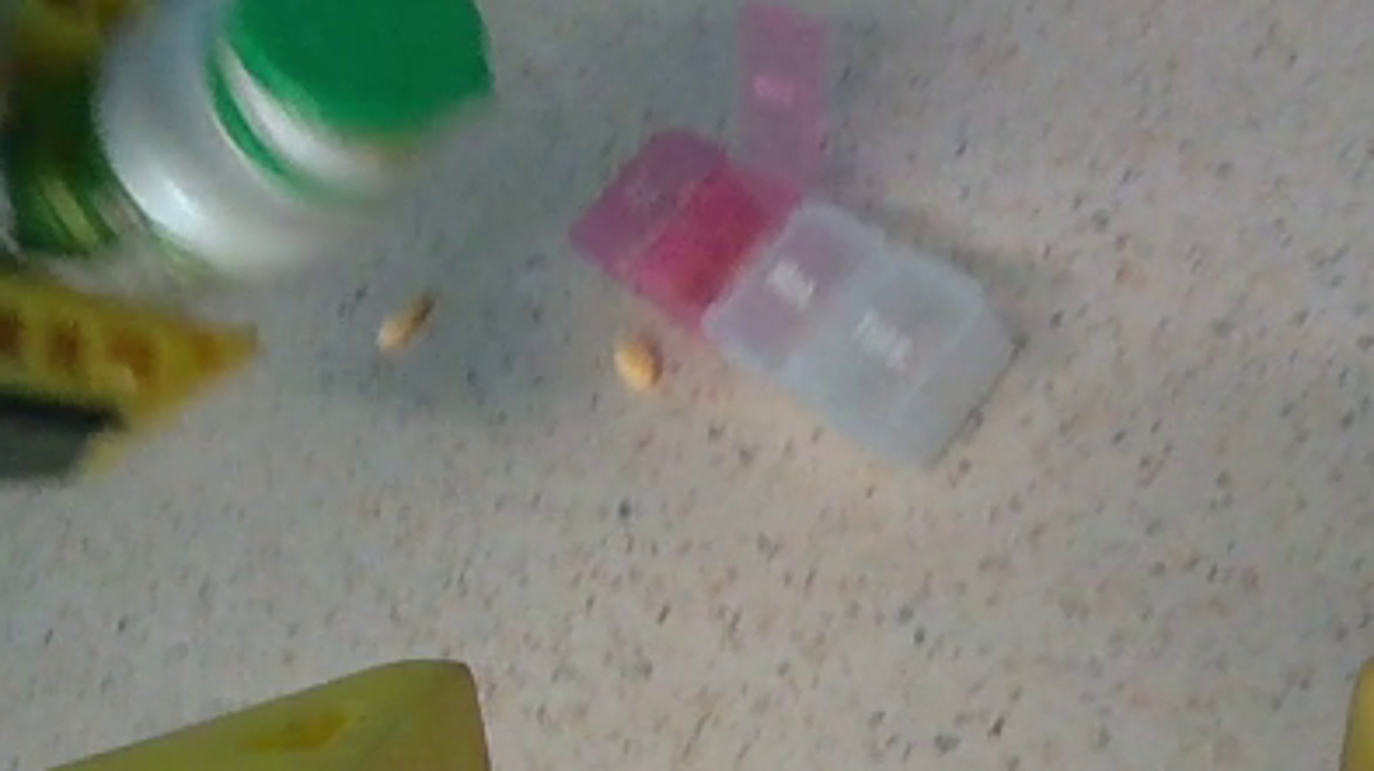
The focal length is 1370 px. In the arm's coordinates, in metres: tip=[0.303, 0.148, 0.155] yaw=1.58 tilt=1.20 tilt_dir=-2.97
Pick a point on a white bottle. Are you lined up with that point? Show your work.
White bottle: pixel (242, 109)
Spot straight below the gripper: below the image
Offset right in the image ≈ -0.116 m
Offset up in the image ≈ 0.118 m
Image right, in the arm's axes = (cos(yaw), sin(yaw)) = (cos(1.58), sin(1.58)) = (-0.009, 1.000)
Image up, in the arm's axes = (-sin(yaw), cos(yaw)) = (-1.000, -0.009)
Move = offset right · image right + offset up · image up = -0.116 · (-0.009, 1.000) + 0.118 · (-1.000, -0.009) = (-0.117, -0.117) m
New position = tip + move = (0.303, 0.148) + (-0.117, -0.117) = (0.186, 0.031) m
Length of the move = √((-0.117)² + (-0.117)²) = 0.165 m
Lined up (within 0.02 m)? 0.165 ≥ 0.02, so no
